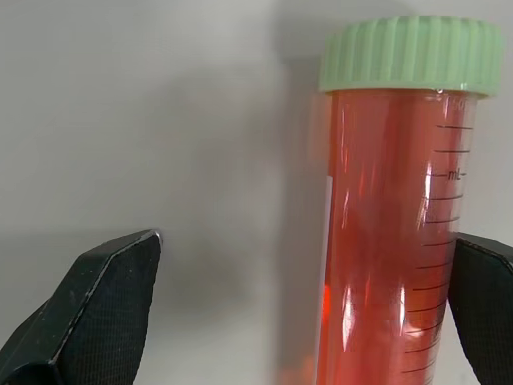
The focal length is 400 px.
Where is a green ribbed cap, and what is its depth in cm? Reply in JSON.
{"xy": [402, 52], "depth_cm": 7.1}
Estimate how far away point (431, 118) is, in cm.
7.4
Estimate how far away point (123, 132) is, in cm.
9.9
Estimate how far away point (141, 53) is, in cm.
9.5
